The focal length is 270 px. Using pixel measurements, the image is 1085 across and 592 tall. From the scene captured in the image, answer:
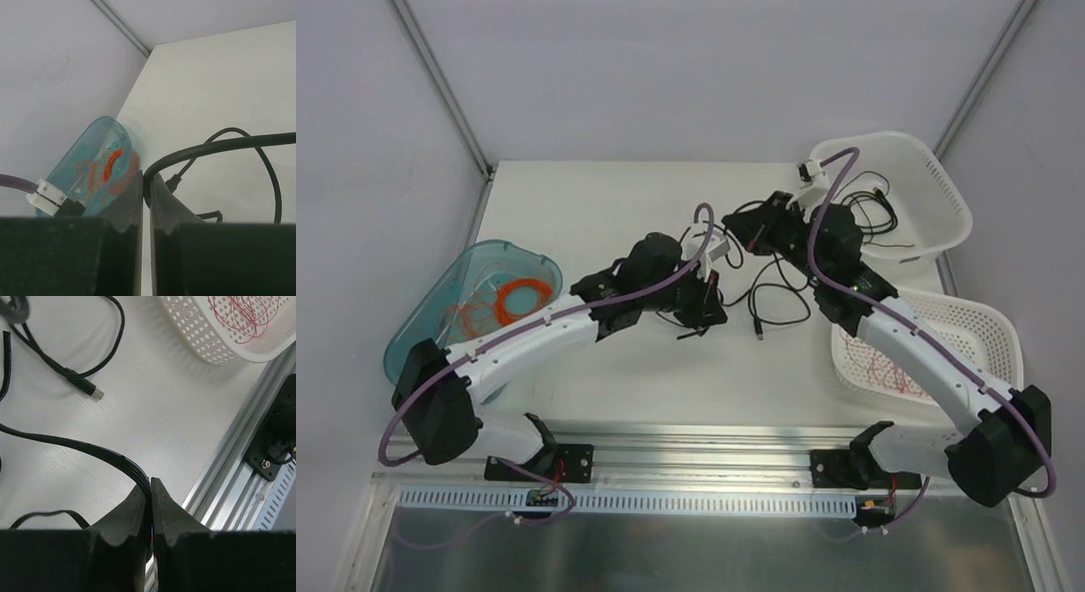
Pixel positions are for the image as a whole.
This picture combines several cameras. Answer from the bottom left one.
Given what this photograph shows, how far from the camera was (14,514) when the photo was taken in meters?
0.281

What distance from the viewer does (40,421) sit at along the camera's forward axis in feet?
0.986

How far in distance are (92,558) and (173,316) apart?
38.7cm

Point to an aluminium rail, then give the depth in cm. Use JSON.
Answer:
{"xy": [238, 462], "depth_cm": 41.4}

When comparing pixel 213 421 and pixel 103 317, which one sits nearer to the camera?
pixel 103 317

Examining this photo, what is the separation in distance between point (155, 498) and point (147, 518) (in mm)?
13

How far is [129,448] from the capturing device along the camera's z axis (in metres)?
0.342

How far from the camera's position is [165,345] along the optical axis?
37.8cm

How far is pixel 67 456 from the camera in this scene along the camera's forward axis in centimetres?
31.0

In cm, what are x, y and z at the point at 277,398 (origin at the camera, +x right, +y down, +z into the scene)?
(22.3, -7.9, 45.3)

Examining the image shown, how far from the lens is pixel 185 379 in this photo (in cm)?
38.7

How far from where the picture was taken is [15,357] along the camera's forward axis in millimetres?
296

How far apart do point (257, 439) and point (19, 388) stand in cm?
35.0

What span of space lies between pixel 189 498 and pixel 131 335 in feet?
0.777

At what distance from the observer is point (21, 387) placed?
0.972 feet

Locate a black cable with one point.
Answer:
(36, 437)

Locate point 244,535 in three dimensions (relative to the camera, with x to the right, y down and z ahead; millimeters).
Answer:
(12, 12, 33)

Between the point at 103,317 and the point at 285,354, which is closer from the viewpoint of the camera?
the point at 103,317

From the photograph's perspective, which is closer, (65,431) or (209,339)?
(65,431)
